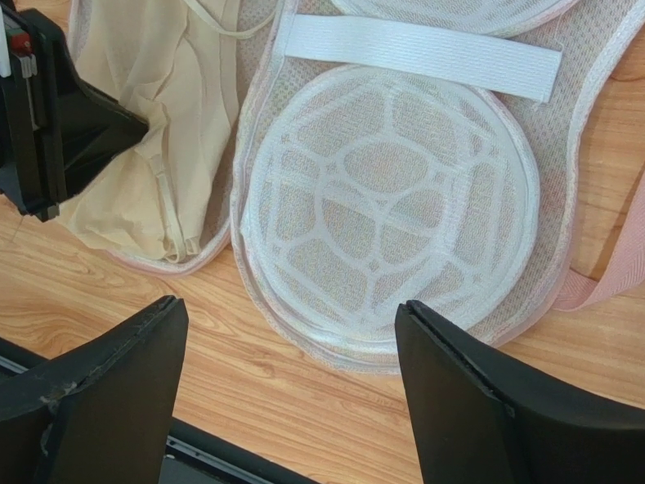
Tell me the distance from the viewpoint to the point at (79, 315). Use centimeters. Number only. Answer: 38.7
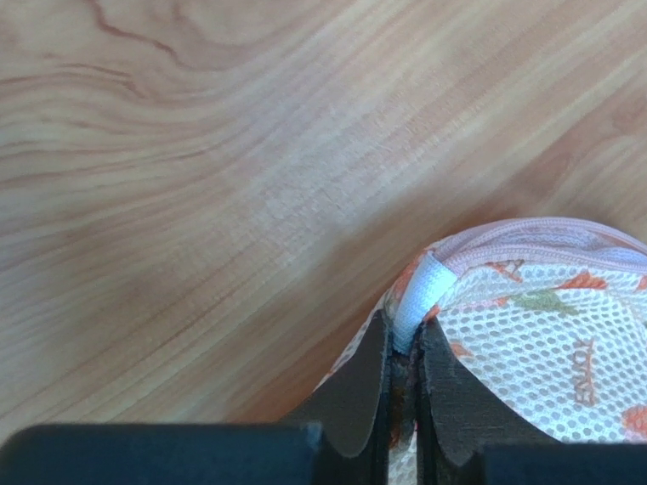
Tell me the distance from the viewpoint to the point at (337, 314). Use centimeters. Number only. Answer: 16.1
